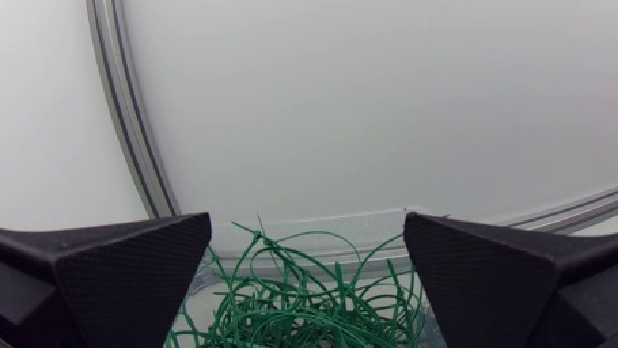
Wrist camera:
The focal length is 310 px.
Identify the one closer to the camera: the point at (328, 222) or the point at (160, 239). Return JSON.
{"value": "point at (160, 239)"}

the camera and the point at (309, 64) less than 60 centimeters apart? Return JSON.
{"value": true}

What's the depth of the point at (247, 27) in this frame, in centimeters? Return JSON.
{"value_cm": 35.7}

